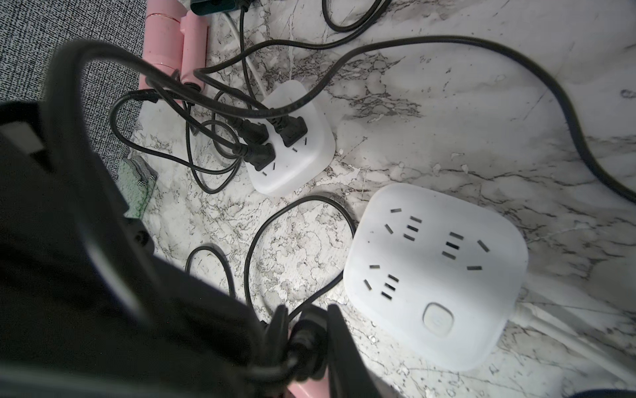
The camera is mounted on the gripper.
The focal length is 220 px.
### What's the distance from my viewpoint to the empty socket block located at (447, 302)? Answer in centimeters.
14.1

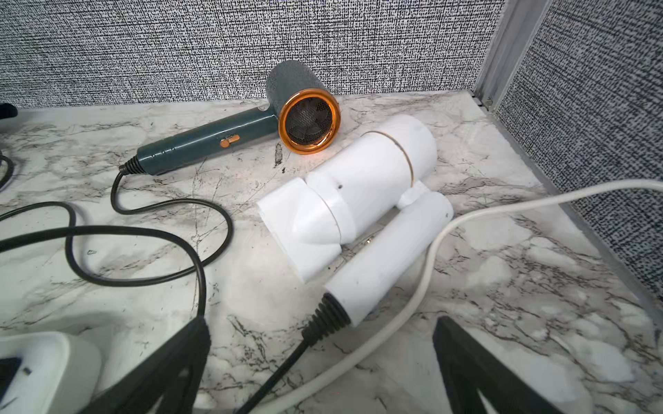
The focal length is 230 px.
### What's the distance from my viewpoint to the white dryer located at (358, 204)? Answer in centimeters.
16.7

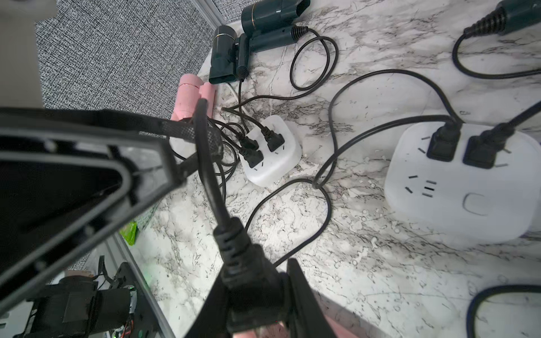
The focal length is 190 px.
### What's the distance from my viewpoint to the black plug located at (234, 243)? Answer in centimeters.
7.1

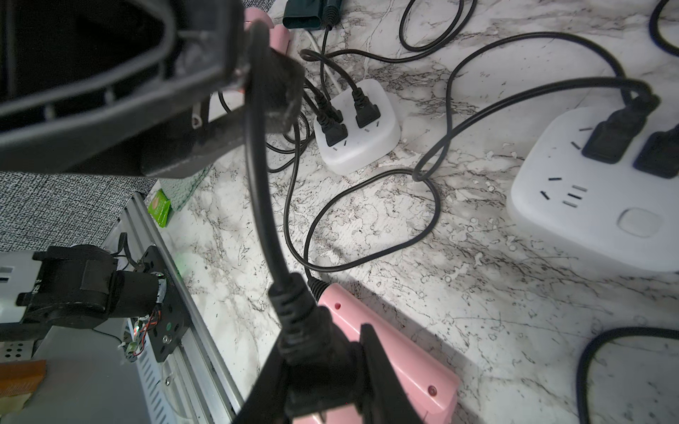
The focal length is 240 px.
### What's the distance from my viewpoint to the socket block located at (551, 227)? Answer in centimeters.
16.9

